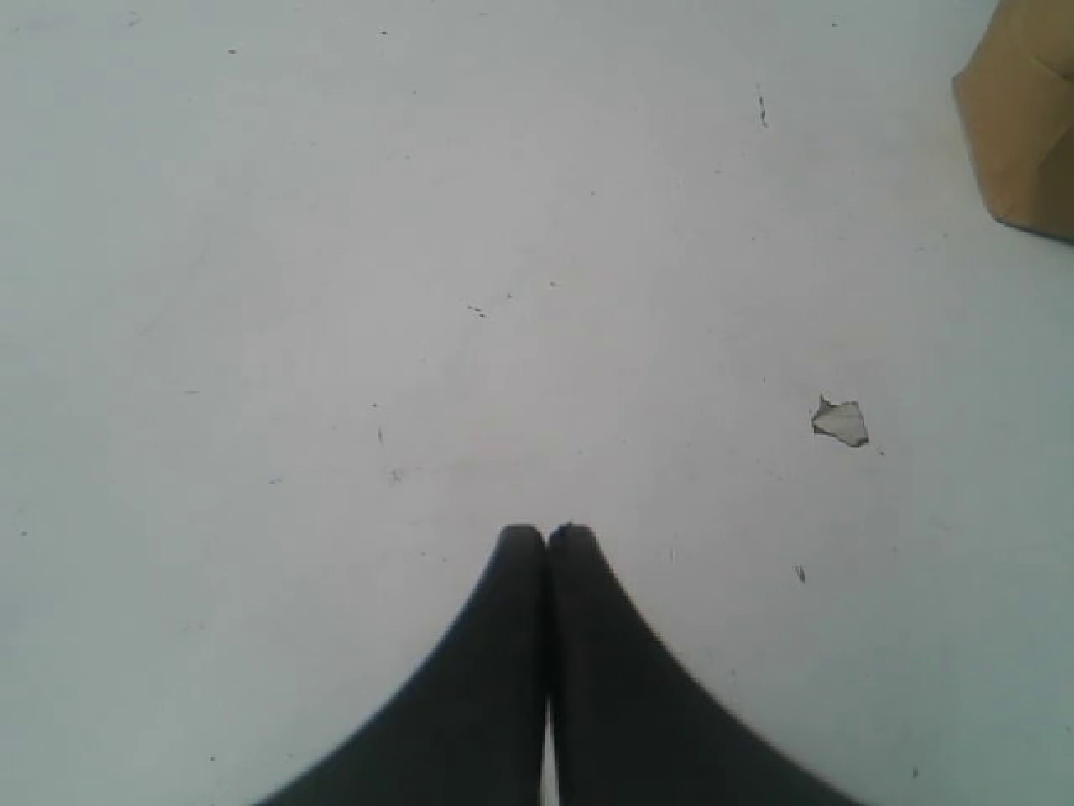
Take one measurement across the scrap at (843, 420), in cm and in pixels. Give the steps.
Physical span: about 1.8 cm
Opposite edges: (815, 411), (866, 429)
Span in pixels = sqrt((866 - 815)^2 + (429 - 411)^2) = 54 px
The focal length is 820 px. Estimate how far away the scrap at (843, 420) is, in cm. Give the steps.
Depth = focal length * physical span / span in pixels = 820 * 1.8 / 54 = 27.3 cm
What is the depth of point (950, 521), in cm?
27.4
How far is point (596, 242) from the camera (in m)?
0.345
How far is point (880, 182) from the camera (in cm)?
40.6
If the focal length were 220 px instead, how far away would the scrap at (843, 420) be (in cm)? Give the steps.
Depth = focal length * physical span / span in pixels = 220 * 1.8 / 54 = 7.3 cm
